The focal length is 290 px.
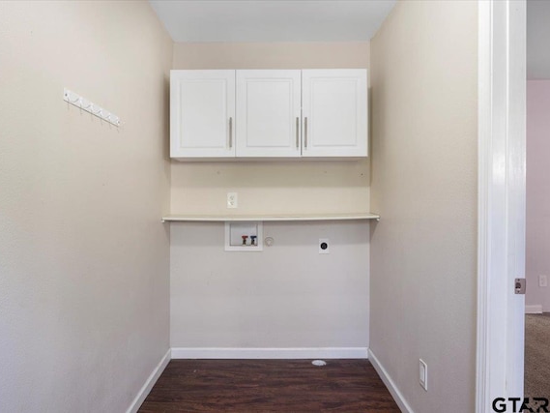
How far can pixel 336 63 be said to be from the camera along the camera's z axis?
7.86 ft

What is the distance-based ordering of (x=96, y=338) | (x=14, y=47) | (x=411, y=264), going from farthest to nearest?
1. (x=411, y=264)
2. (x=96, y=338)
3. (x=14, y=47)

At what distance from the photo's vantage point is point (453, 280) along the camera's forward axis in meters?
1.32

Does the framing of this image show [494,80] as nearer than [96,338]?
Yes

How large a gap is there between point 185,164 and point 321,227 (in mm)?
1227

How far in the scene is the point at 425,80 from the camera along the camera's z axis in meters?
1.55

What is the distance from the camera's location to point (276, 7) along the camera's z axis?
1.93m

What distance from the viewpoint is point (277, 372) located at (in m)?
2.16

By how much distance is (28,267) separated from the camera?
3.06ft

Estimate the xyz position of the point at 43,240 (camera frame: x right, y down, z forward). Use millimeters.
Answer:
(-814, 119, 996)

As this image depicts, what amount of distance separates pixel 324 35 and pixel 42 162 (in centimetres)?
212

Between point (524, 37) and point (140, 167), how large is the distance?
6.21ft

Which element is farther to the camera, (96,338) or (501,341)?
(96,338)

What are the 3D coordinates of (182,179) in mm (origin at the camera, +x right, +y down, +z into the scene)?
(-765, -223, 2376)

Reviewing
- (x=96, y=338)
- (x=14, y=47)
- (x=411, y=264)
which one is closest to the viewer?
(x=14, y=47)

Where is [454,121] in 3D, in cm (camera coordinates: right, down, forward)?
(79, -37, 131)

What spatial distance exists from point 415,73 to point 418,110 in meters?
0.23

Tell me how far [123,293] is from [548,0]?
313 cm

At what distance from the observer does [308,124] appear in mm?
2084

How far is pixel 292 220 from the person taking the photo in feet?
7.07

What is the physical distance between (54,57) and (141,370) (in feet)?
5.76

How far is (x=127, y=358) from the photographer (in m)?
1.62

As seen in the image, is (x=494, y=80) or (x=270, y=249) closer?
(x=494, y=80)
